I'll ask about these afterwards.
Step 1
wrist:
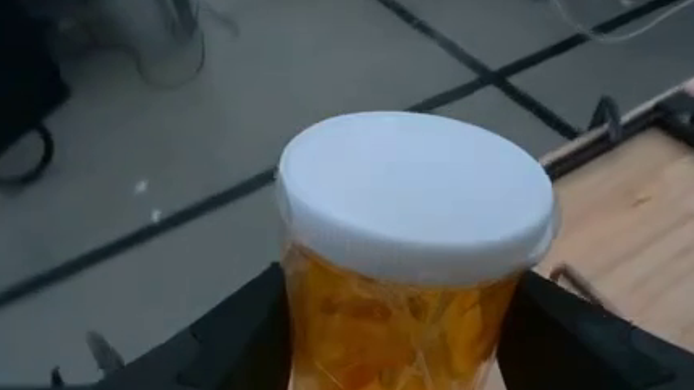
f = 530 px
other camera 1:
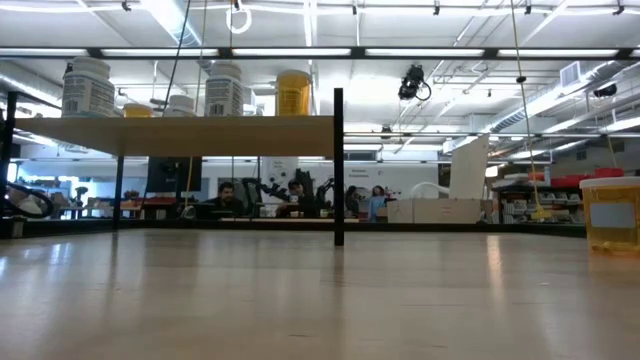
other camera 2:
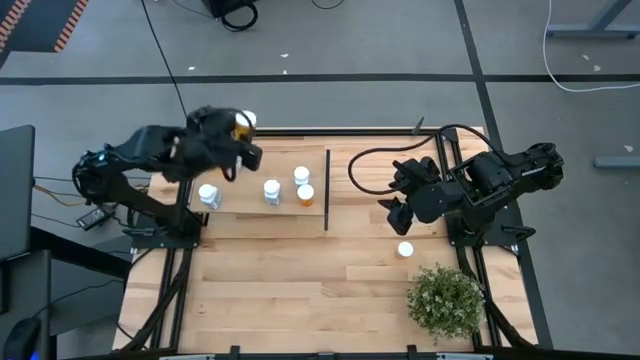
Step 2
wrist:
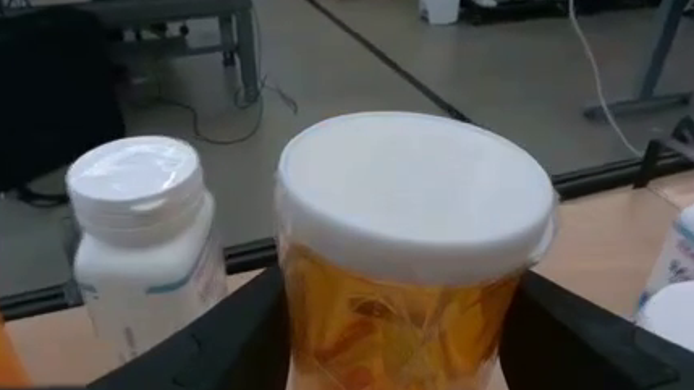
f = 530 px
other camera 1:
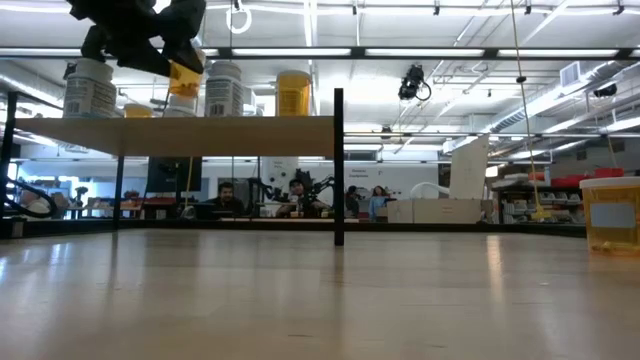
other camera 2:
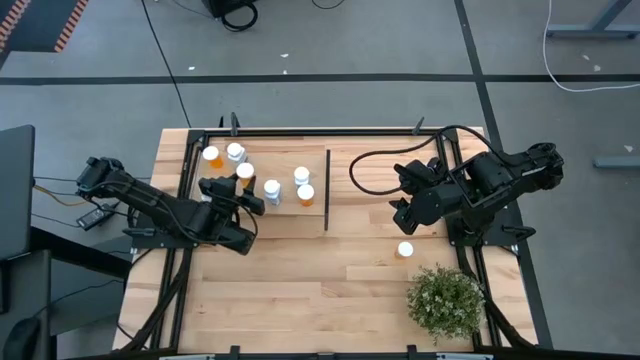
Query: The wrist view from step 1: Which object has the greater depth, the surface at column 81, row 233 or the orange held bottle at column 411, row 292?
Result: The surface at column 81, row 233
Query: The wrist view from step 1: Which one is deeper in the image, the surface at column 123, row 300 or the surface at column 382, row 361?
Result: The surface at column 123, row 300
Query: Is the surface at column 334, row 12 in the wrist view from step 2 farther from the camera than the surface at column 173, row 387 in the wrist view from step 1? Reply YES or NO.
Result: YES
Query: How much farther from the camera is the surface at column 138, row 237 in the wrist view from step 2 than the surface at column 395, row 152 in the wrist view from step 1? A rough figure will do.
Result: 61 millimetres
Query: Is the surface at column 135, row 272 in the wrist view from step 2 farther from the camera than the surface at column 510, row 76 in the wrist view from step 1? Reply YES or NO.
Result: NO
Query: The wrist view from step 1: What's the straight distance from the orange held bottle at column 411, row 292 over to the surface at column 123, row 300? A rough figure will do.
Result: 1687 millimetres
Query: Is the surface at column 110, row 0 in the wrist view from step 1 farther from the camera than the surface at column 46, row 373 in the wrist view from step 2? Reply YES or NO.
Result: YES
